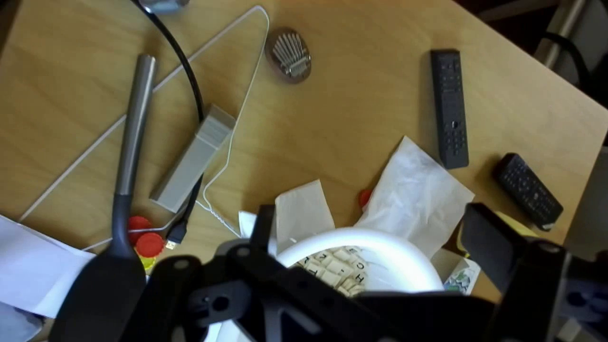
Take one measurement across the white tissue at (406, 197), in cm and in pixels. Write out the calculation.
Real size ≈ 14.0 cm
Edges: (379, 181), (455, 226)
Size in the image = √((455 − 379)² + (226 − 181)²) = 88 px
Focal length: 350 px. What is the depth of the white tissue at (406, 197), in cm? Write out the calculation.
Depth = focal length × real size ÷ size in the image = 350 × 14.0 ÷ 88 = 55.7 cm
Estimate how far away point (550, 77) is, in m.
0.607
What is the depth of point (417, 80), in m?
0.513
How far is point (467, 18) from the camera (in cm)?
52.8
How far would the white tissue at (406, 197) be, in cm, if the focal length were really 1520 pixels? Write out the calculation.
Depth = focal length × real size ÷ size in the image = 1520 × 14.0 ÷ 88 = 241.8 cm
